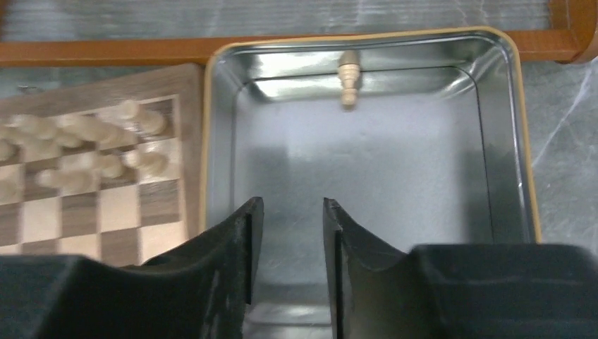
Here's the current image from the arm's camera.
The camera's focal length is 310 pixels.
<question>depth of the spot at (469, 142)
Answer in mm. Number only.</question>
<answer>219</answer>
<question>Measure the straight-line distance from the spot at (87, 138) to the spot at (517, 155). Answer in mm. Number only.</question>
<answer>271</answer>
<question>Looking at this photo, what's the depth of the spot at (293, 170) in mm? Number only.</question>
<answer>228</answer>
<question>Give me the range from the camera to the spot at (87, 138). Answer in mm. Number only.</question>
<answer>205</answer>
